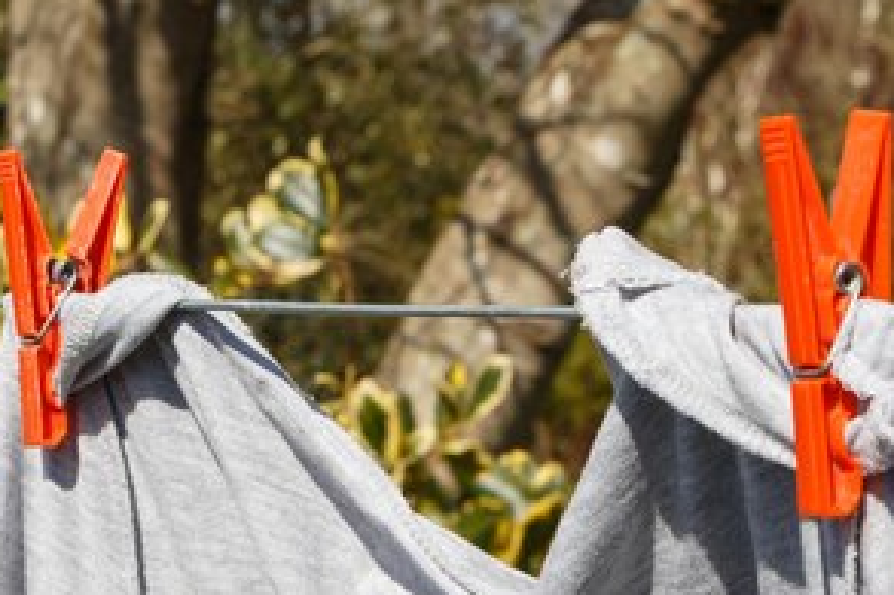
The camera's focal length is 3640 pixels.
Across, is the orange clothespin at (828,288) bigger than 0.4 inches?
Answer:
yep
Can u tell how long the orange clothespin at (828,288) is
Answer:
3.3 inches
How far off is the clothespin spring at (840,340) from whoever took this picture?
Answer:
29.1 inches
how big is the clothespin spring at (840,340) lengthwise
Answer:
1.0 inches
